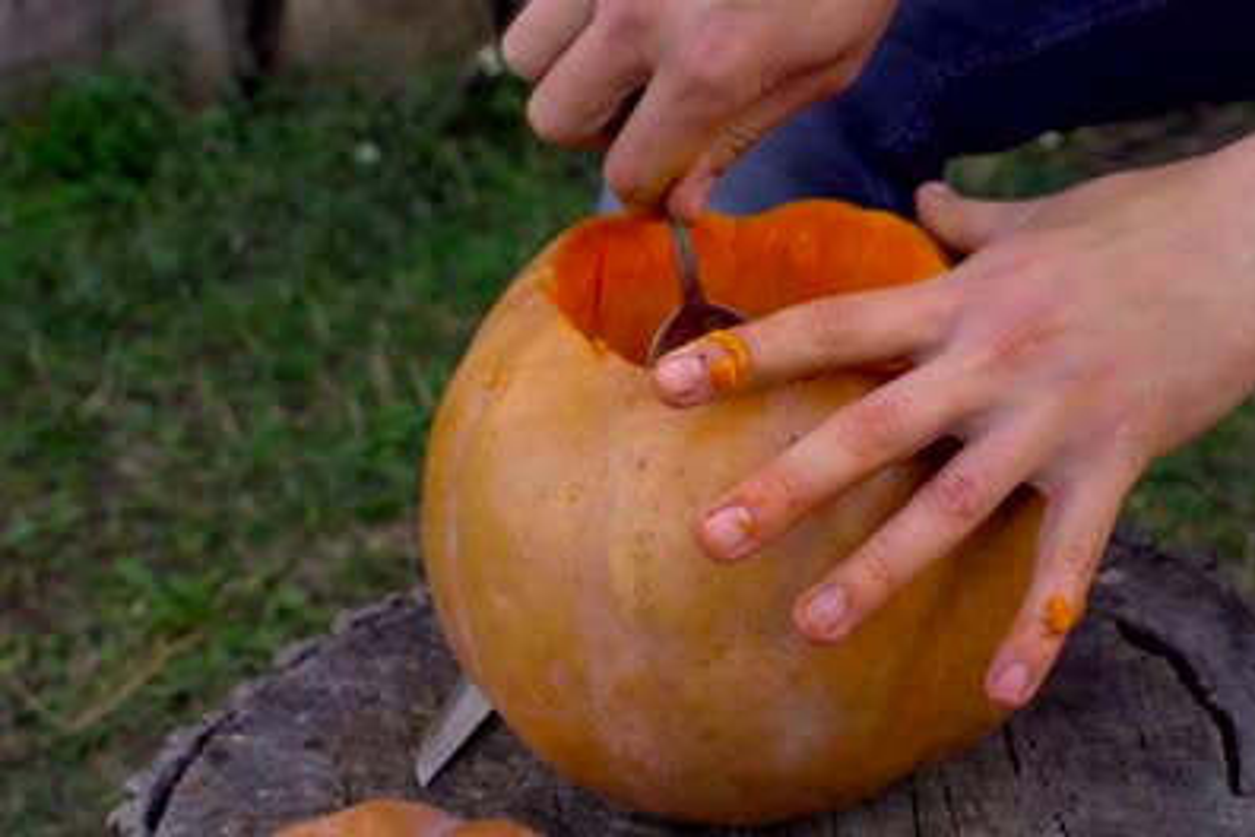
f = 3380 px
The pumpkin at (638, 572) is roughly 0.17 metres across.
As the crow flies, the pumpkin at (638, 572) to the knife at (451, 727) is 0.15 metres.
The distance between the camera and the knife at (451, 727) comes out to 1.05 metres.
